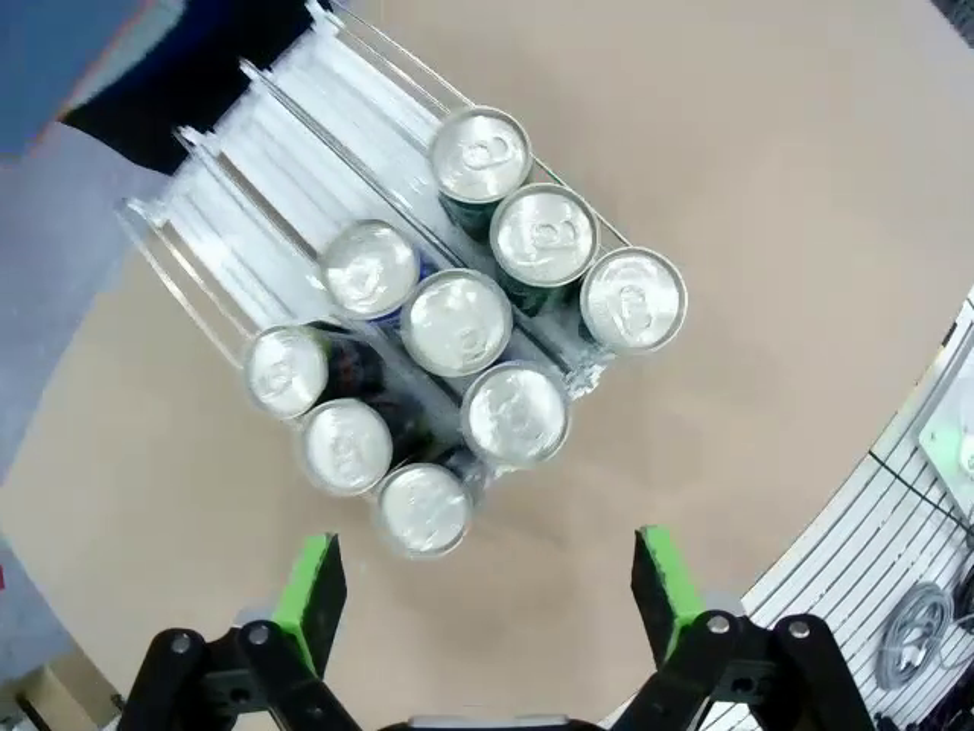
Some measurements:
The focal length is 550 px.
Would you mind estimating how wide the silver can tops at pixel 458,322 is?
Around 5.0 cm
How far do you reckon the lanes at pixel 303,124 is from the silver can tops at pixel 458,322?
Around 26.6 cm
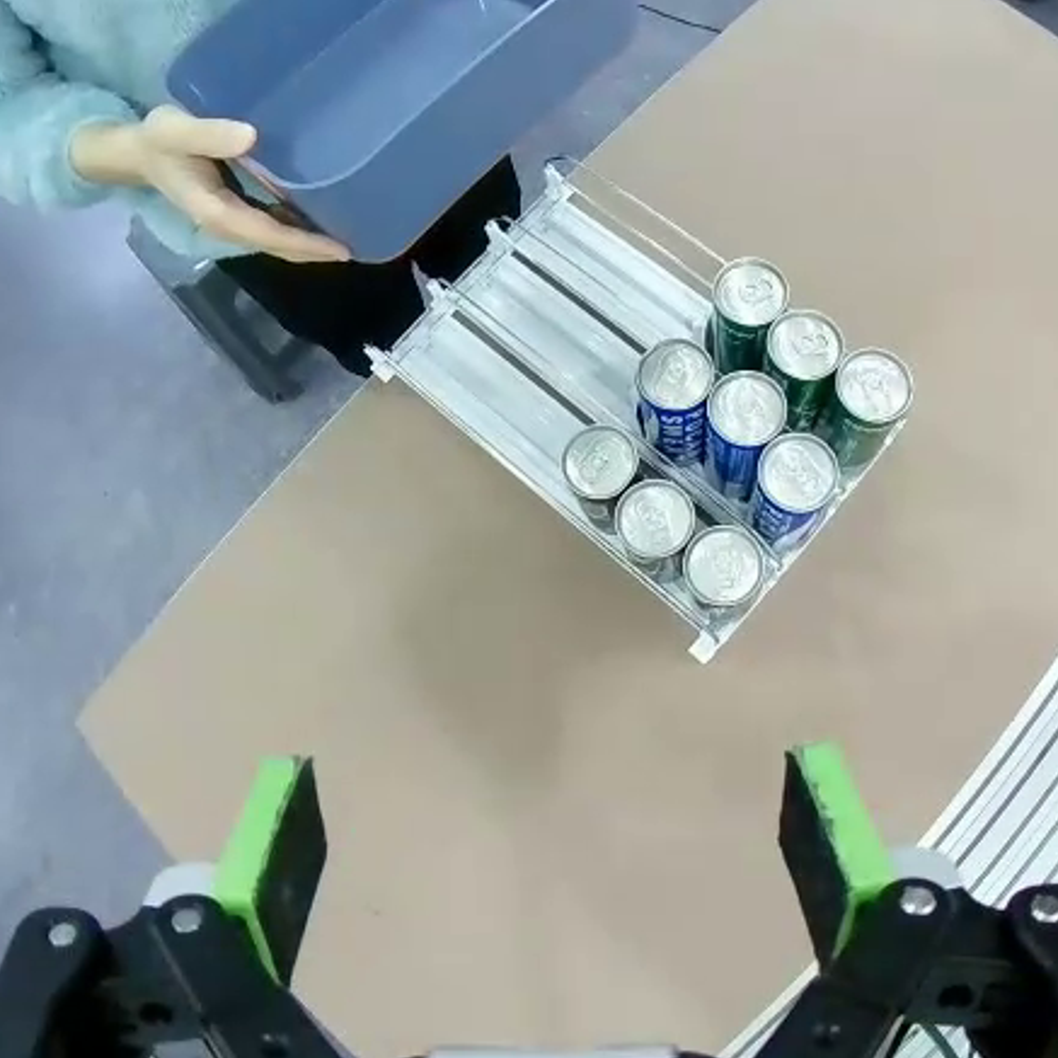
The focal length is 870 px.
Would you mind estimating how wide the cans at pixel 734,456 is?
Around 4.2 cm
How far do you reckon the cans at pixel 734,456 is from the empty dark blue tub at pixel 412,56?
Around 35.6 cm
